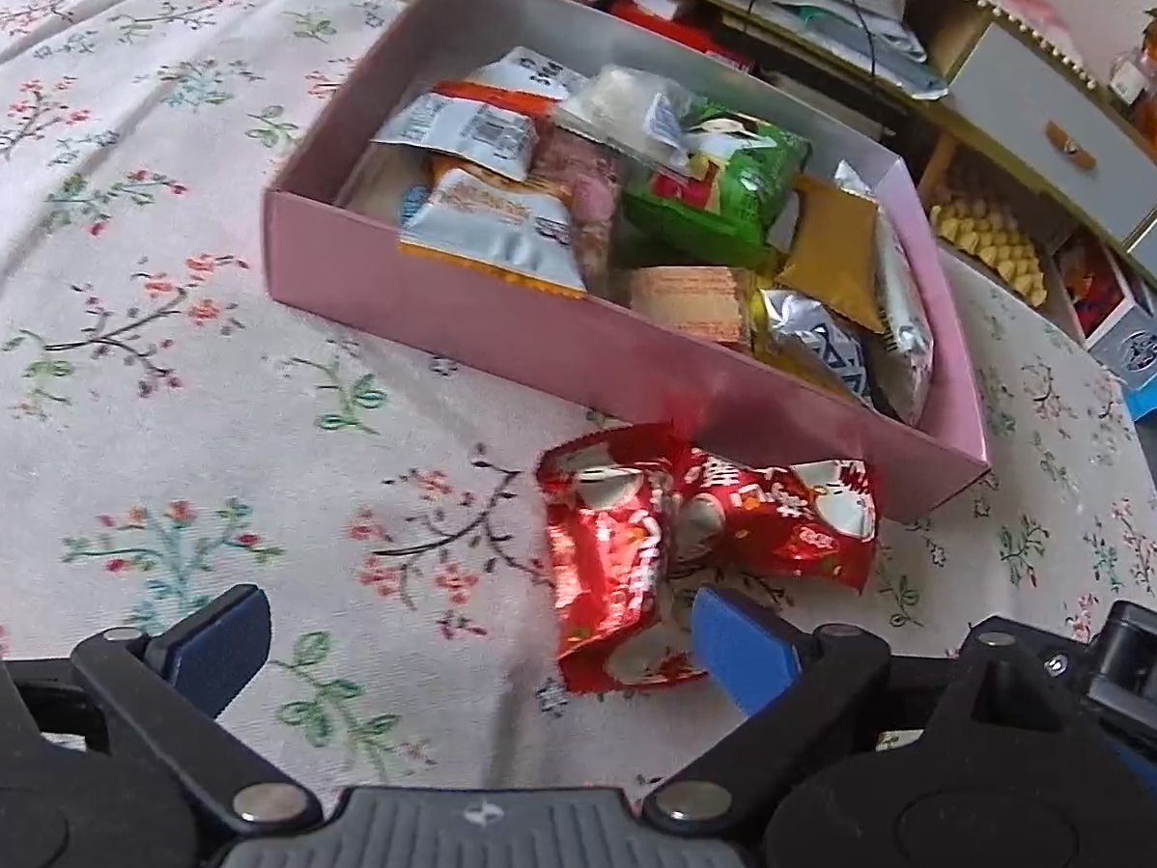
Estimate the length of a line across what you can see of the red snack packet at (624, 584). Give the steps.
Actual size ~ 6.7 cm
Endpoints: (610, 429), (634, 686)
Size in pixels = sqrt((634 - 610)**2 + (686 - 429)**2) = 258 px
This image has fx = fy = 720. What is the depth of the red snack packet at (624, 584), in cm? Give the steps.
Depth = focal length * actual size / size in pixels = 720 * 6.7 / 258 = 18.7 cm
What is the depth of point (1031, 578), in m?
0.24
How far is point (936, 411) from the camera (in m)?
0.24
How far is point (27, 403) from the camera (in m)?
0.18
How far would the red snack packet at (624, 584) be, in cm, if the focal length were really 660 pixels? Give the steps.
Depth = focal length * actual size / size in pixels = 660 * 6.7 / 258 = 17.1 cm
